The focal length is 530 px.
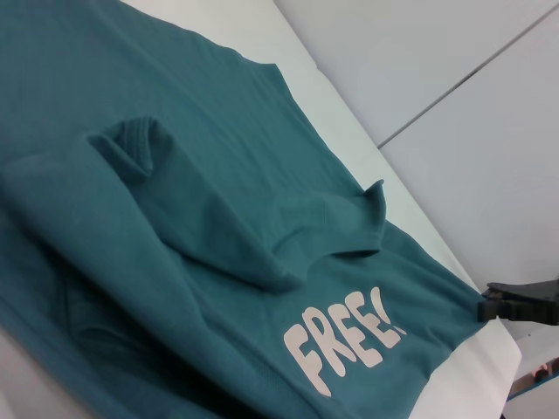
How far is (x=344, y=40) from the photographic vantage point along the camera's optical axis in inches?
39.09

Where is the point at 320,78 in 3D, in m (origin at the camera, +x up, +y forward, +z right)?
(0.241, 0.950, 0.082)

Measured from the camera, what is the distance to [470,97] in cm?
89.3

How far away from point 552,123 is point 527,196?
0.392ft

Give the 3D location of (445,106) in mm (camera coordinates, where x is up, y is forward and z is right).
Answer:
(183, 912, 293)

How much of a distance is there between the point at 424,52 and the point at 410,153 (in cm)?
17.3

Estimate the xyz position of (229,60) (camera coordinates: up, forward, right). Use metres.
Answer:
(0.171, 0.598, -0.050)

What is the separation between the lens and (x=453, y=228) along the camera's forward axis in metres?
0.91

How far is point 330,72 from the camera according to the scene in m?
1.01

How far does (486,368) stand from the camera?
0.65m

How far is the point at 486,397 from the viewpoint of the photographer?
0.59 m

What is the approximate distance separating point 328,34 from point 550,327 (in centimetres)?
63.6

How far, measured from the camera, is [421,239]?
78.9 centimetres

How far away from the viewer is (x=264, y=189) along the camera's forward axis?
49.1cm

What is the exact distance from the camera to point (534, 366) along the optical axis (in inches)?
33.64

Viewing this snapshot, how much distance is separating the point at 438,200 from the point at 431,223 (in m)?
0.04

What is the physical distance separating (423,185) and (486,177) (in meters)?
0.10

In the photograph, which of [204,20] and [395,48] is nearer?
[204,20]

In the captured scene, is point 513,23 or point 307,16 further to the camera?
point 307,16

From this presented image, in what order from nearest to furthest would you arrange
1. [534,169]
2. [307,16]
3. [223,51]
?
[223,51] → [534,169] → [307,16]

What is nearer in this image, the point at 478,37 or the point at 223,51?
the point at 223,51

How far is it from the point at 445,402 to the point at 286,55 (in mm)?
574

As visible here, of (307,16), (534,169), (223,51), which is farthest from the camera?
(307,16)
